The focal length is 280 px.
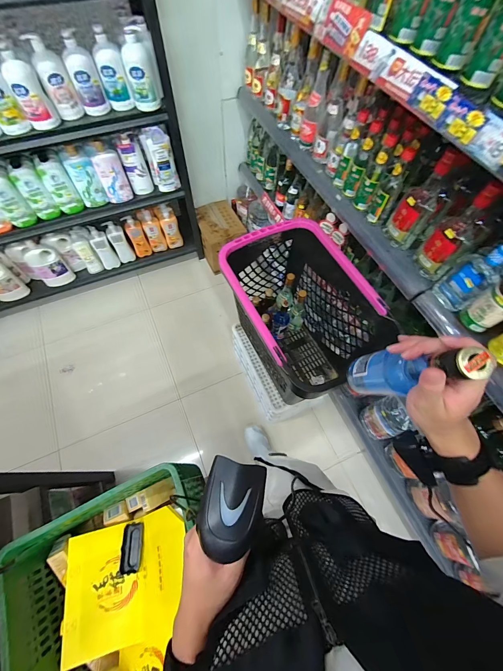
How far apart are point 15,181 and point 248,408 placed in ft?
4.501

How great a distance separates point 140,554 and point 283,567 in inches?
23.52

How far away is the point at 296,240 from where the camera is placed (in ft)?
3.527

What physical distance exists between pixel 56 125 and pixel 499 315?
1.501m

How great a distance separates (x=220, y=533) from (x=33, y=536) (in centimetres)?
59.7

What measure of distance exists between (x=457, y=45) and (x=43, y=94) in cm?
120.2

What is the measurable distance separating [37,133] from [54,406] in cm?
117.0

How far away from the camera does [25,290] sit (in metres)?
1.493

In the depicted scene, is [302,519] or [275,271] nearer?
[302,519]

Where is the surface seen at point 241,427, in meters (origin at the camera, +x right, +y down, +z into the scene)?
(-0.048, 0.445, 1.336)

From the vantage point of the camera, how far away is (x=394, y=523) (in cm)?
122.7

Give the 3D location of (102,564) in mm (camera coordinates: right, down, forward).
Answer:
(-381, 584, 707)

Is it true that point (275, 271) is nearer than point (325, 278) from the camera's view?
No

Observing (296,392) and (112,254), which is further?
(112,254)

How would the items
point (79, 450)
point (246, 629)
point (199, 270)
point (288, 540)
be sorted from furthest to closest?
1. point (199, 270)
2. point (79, 450)
3. point (288, 540)
4. point (246, 629)

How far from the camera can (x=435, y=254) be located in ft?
2.332

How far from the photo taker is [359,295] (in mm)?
898

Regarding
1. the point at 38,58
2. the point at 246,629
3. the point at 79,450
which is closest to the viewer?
the point at 246,629

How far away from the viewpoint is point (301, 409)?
4.448 feet

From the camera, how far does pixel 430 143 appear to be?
2.562 feet

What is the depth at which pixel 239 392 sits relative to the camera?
1.413 meters

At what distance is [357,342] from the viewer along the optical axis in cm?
97.8

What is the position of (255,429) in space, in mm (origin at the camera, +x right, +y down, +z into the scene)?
(19, 428, 1256)
